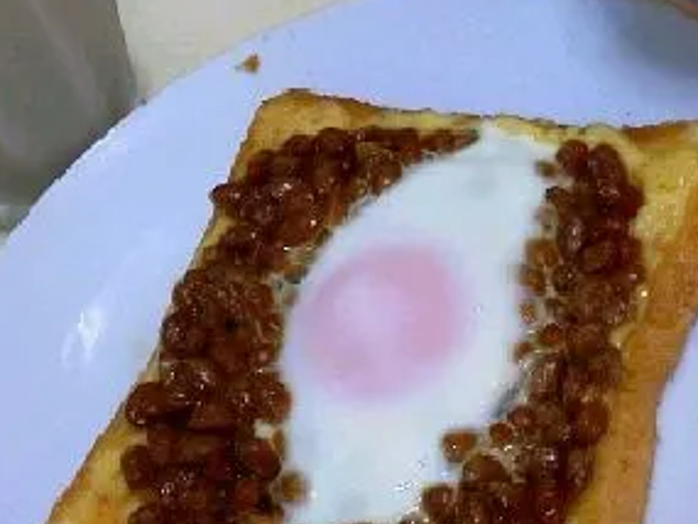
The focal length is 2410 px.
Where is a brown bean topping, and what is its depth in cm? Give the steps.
Position in the image: (246, 383)
Endpoints: (123, 456), (637, 280)
Size in the image = √((637 − 123)² + (456 − 280)²) = 543 px
Actual size ≈ 11.4 cm
Depth = focal length × actual size ÷ size in the image = 2410 × 11.4 ÷ 543 = 50.6 cm
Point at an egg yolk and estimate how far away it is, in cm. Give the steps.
Position in the image: (383, 321)
Endpoints: (309, 363), (456, 277)
Size in the image = √((456 − 309)² + (363 − 277)²) = 170 px
Actual size ≈ 3.6 cm
Depth = focal length × actual size ÷ size in the image = 2410 × 3.6 ÷ 170 = 51.0 cm
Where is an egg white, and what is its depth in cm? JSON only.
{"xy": [469, 380], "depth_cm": 49.1}
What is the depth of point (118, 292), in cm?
55.8
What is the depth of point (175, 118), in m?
0.585
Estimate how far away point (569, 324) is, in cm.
50.2
